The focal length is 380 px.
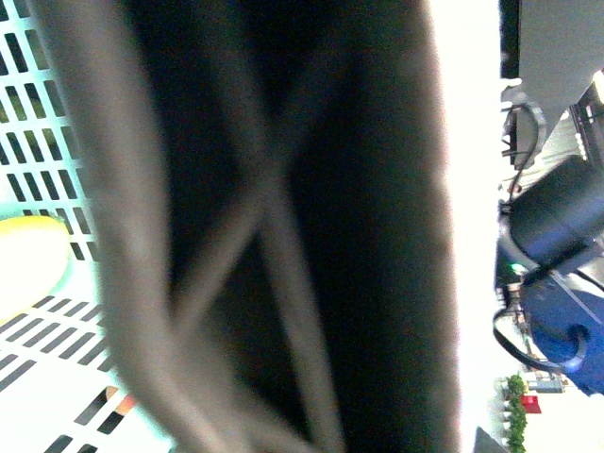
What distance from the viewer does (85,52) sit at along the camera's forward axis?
73 mm

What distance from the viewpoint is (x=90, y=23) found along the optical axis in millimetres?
73

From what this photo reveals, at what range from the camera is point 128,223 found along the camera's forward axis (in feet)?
0.264

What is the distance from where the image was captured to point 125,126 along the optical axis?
0.258 ft

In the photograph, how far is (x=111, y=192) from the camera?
0.078m

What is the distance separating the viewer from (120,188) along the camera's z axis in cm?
7.8

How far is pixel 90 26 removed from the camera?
0.240 feet

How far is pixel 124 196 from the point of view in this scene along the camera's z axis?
0.079 meters
